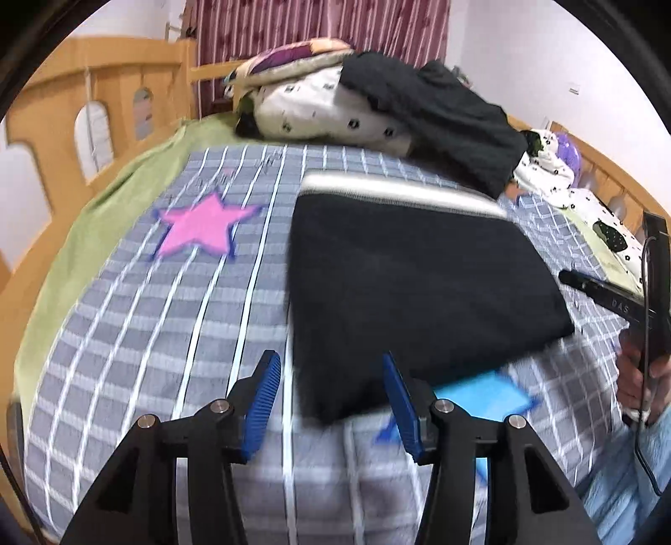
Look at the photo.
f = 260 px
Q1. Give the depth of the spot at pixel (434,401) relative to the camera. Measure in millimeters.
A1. About 78 millimeters

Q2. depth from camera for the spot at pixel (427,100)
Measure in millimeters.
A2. About 433 millimeters

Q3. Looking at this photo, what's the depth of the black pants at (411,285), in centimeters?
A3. About 22 centimeters

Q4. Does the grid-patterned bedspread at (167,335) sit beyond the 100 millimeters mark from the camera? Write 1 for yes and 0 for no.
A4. 1

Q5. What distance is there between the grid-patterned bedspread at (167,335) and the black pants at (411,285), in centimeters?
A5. About 22 centimeters

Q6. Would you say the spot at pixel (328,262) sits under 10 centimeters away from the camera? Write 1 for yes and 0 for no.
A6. 0

